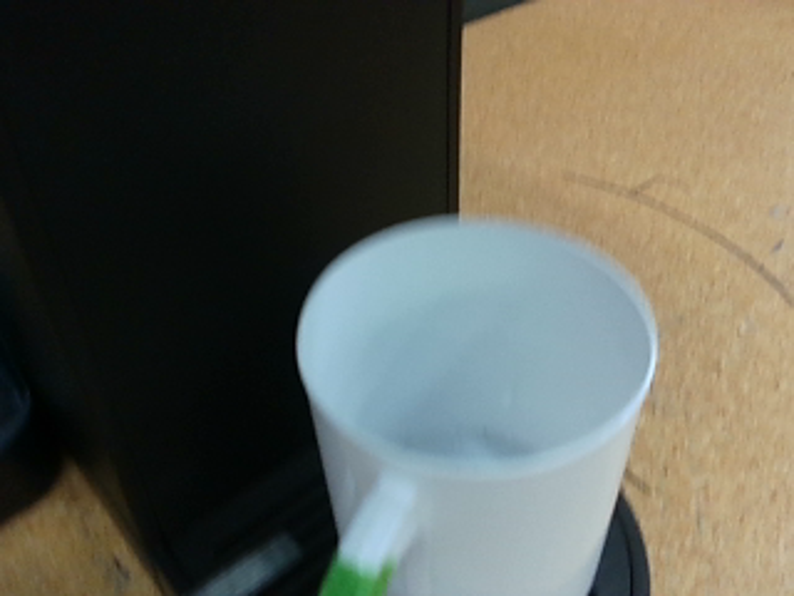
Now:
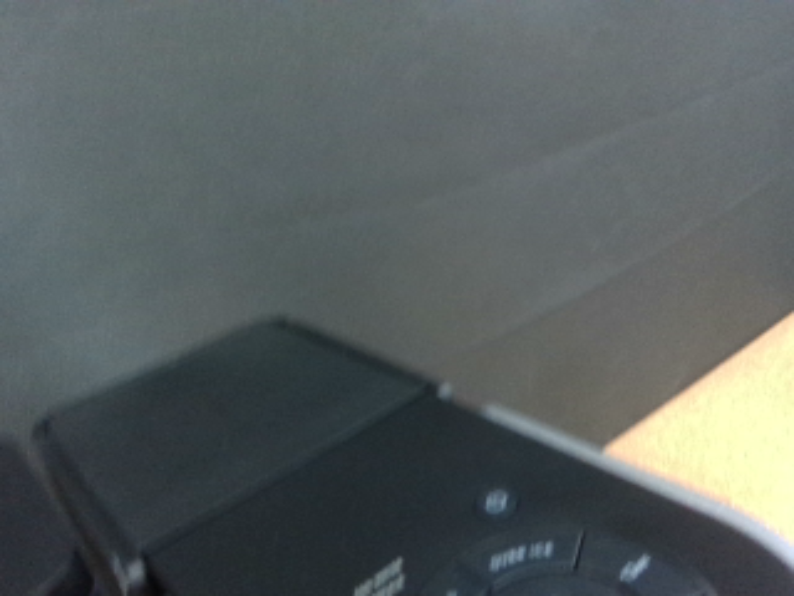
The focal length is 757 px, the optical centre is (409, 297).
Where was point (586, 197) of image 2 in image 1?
out of view
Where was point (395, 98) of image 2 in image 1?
out of view
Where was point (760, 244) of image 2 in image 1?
out of view
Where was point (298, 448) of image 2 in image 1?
out of view
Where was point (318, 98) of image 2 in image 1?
out of view
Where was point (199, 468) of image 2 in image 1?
out of view
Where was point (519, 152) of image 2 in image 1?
out of view
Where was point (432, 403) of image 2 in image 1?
out of view
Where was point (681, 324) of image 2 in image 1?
out of view
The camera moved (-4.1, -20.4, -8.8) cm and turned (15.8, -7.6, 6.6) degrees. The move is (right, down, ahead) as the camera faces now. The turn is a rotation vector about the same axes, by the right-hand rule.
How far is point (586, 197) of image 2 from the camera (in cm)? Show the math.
Match in image 1: out of view, so can't triangulate
Estimated depth ≈ 57.4 cm
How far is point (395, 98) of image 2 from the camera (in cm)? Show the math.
Match in image 1: out of view, so can't triangulate
Estimated depth ≈ 45.7 cm
